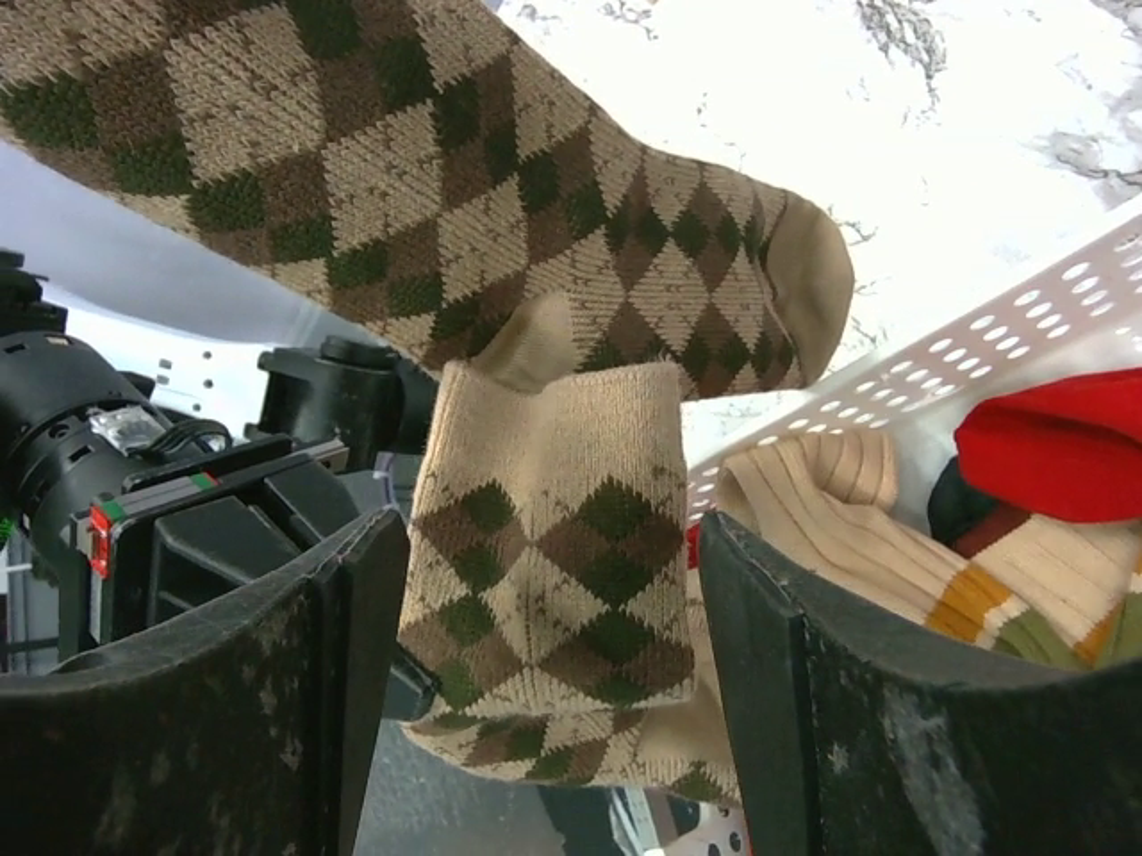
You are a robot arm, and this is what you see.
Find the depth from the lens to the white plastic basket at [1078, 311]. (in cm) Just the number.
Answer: 24.7
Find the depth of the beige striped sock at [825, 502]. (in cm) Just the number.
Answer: 27.2
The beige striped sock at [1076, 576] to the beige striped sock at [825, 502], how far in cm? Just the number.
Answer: 8.7
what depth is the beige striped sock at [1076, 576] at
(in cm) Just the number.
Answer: 24.3
